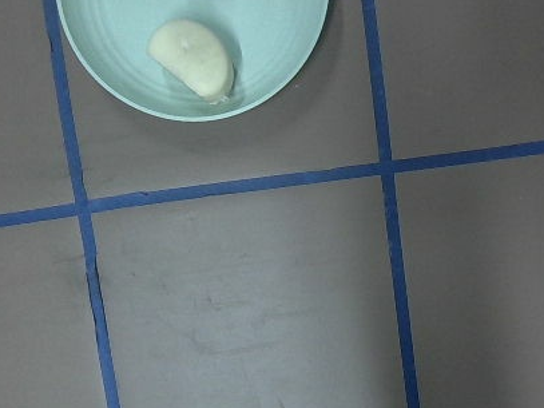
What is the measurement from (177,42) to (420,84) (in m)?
0.184

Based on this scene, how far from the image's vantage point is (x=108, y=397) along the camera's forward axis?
50.4 centimetres

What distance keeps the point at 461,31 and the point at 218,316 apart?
11.49 inches

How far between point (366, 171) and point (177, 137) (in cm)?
15.1

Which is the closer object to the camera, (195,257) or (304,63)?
(304,63)

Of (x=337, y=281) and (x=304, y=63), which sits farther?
(x=337, y=281)

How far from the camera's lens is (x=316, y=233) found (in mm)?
487

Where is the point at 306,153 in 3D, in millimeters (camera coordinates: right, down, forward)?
(27, -40, 485)

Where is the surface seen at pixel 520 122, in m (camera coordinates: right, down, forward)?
(0.192, -0.063, 0.472)

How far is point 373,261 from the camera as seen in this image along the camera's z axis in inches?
19.08

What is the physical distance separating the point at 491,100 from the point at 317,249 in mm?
177

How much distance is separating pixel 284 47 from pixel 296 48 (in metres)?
0.011

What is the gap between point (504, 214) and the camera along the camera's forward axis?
475mm

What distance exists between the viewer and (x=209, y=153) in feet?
1.611

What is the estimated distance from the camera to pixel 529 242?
1.557ft

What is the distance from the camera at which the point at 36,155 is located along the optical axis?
50.1cm

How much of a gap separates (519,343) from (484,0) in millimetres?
268

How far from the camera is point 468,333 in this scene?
0.481 m

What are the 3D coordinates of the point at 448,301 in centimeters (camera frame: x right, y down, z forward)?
(14.0, 7.8, 48.1)

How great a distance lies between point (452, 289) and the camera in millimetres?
480

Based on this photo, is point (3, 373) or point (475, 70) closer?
point (475, 70)
